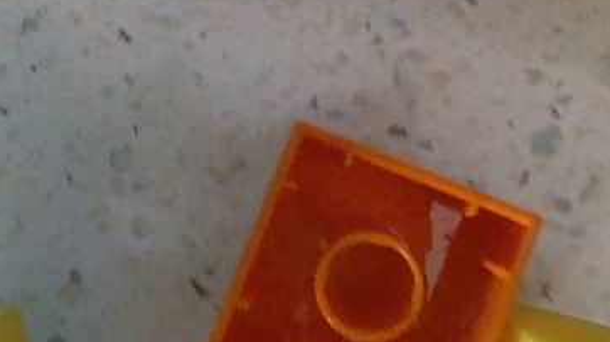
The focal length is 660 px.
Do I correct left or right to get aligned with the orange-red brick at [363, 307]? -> Right
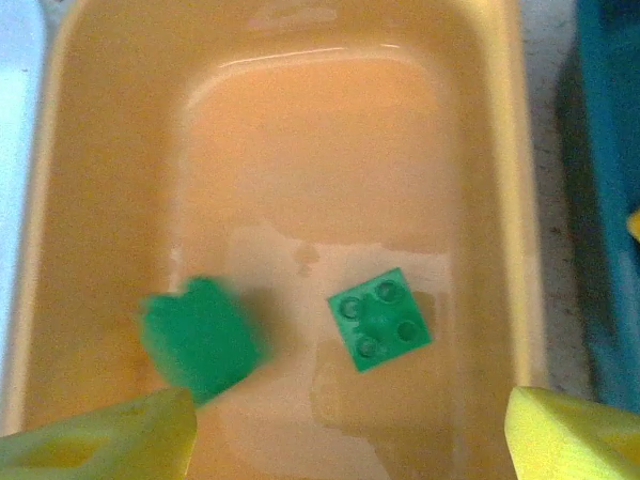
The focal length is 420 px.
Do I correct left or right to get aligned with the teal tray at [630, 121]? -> Right
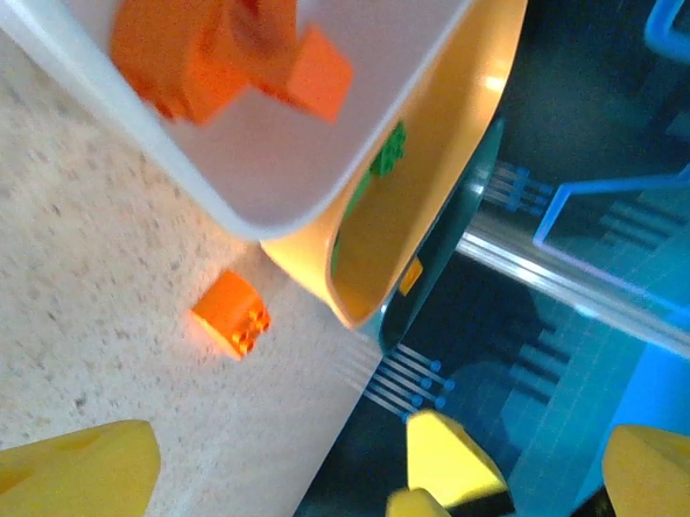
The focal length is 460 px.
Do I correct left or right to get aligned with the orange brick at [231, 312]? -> Left
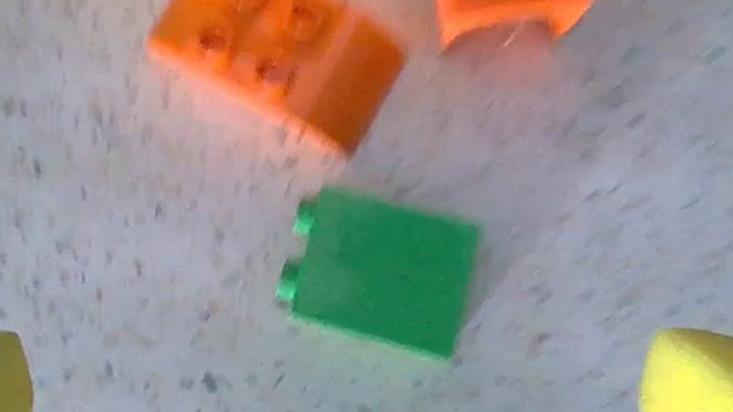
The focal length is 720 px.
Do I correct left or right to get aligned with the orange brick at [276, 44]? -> Left
